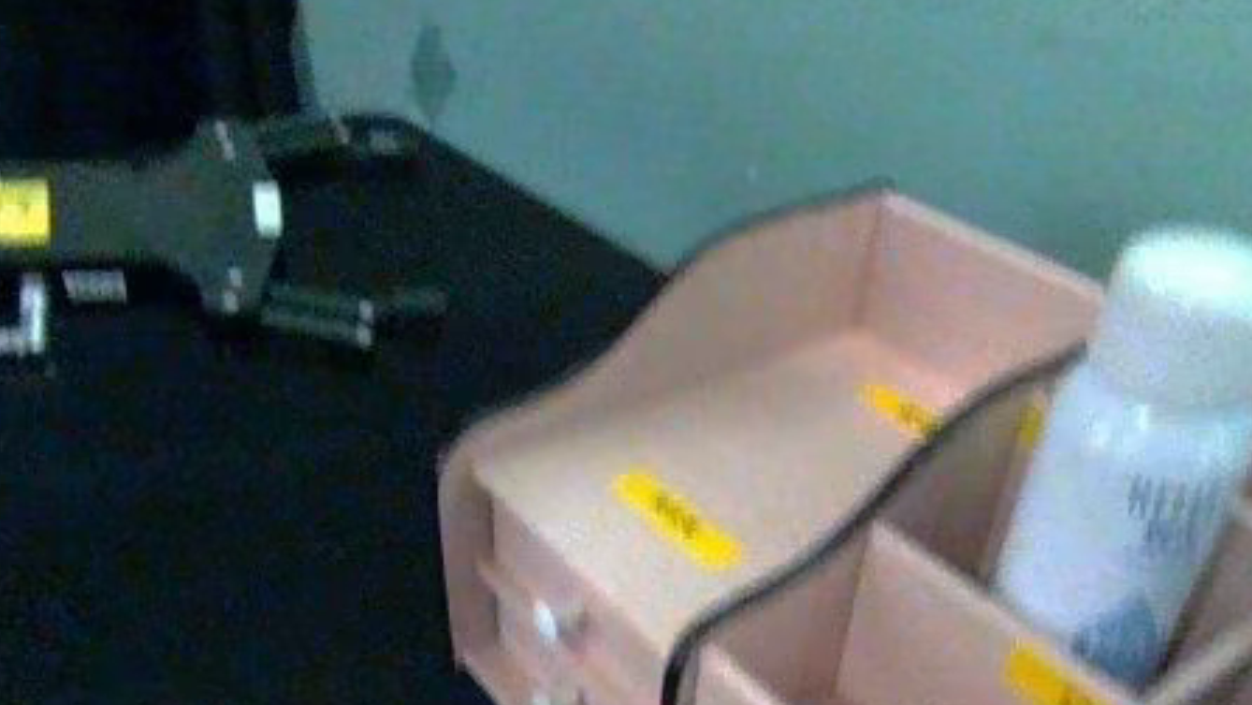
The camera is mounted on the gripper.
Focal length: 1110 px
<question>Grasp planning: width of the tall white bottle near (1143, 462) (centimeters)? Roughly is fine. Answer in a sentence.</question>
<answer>The real width of the tall white bottle near (1143, 462) is roughly 4 cm.</answer>
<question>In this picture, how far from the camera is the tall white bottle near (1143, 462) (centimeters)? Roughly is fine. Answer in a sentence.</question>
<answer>Seen from the camera, the tall white bottle near (1143, 462) lies at a depth of 23 cm.</answer>
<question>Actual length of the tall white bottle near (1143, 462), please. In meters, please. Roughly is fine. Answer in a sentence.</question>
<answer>In the real world, the longest dimension of the tall white bottle near (1143, 462) is about 0.10 m.</answer>
